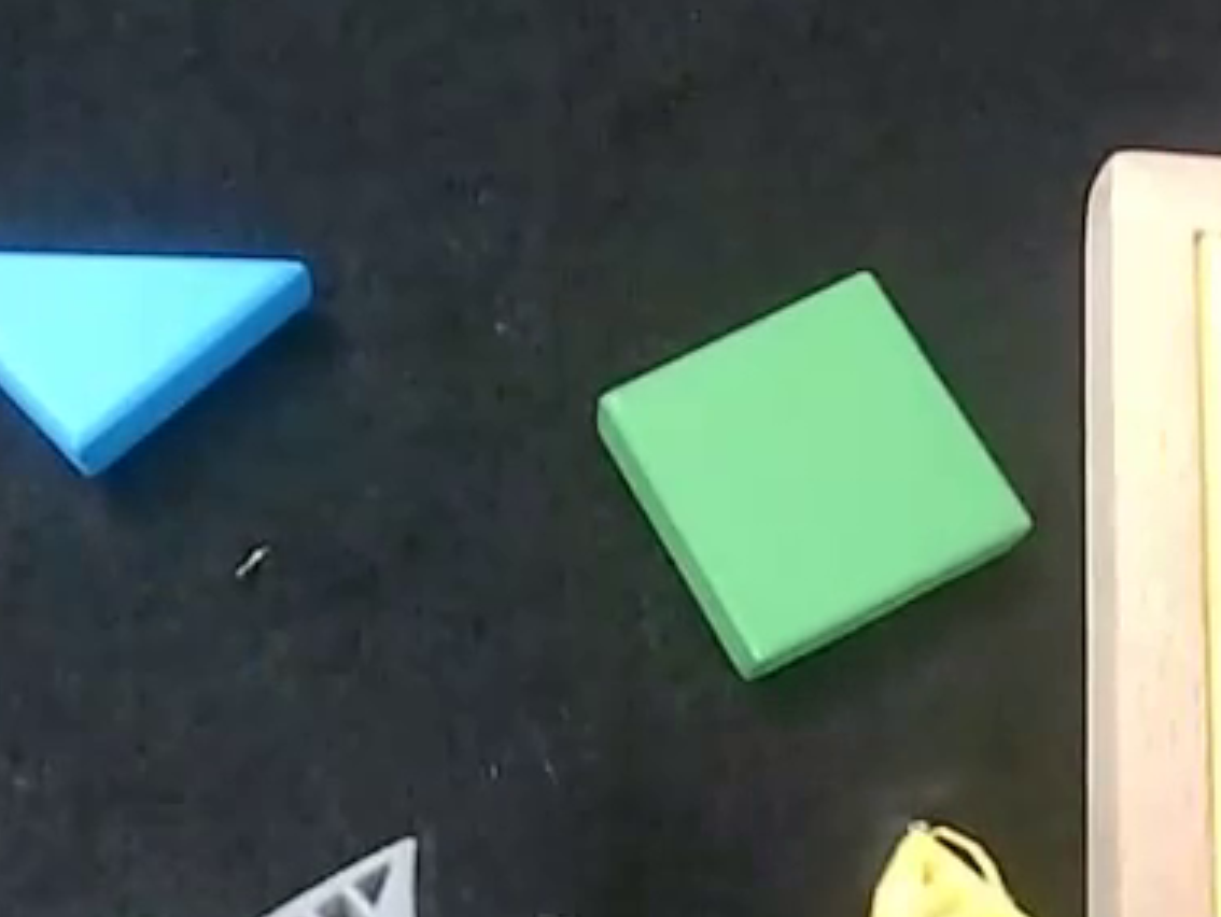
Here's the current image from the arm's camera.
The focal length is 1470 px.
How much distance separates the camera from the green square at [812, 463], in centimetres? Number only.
15.9
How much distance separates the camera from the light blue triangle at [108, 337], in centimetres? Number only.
16.4
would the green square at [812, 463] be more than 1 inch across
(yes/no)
yes
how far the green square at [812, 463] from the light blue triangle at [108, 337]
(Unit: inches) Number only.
3.1
